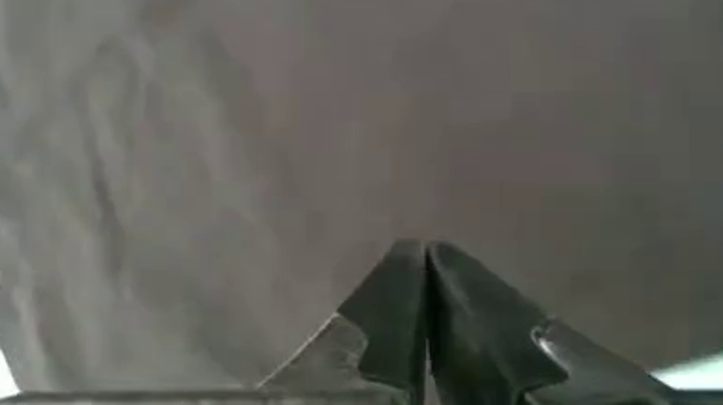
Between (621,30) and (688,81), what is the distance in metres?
0.015

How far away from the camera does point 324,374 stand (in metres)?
0.063

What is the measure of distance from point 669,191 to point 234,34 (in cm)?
11.1

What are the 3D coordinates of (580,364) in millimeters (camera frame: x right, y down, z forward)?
(23, 17, 64)

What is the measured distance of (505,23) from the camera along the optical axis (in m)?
0.122

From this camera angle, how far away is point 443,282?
0.088 meters

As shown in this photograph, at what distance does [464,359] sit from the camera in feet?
0.256

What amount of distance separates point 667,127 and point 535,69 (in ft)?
0.089

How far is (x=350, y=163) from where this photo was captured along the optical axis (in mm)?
147

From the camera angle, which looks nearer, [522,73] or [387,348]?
[387,348]

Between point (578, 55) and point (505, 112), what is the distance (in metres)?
0.018

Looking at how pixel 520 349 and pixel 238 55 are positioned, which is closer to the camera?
pixel 520 349

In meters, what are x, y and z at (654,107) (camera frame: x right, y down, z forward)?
(0.055, -0.018, 0.111)

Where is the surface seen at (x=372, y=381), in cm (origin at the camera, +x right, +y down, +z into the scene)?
(0.1, 1.8, 6.1)

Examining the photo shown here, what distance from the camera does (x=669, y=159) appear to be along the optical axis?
11.2cm

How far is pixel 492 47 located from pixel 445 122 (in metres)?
0.019

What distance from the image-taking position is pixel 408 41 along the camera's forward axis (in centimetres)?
13.3

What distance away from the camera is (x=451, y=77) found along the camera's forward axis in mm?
130

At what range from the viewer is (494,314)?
0.250 ft
